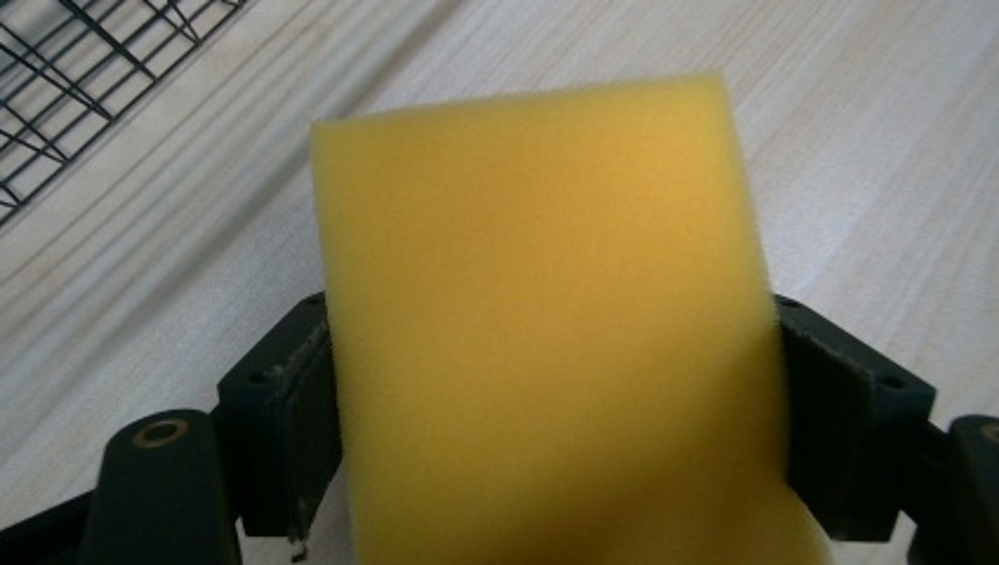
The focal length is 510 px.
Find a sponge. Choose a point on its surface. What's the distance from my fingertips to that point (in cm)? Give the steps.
Where the fingertips would meet: pixel (543, 316), depth ≈ 11.4 cm
Sponge: pixel (543, 318), depth ≈ 7.7 cm
Forward = object depth − fingertip depth = 7.7 − 11.4 = -3.7 cm
Right of the fingertips ≈ -0.3 cm
Down from the fingertips ≈ -0.2 cm
Distance = √(forward² + right² + down²) = √((-3.7)² + (-0.3)² + (-0.2)²) = 3.7 cm
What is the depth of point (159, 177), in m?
0.12
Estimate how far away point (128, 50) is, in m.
0.12
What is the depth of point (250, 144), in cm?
11.8
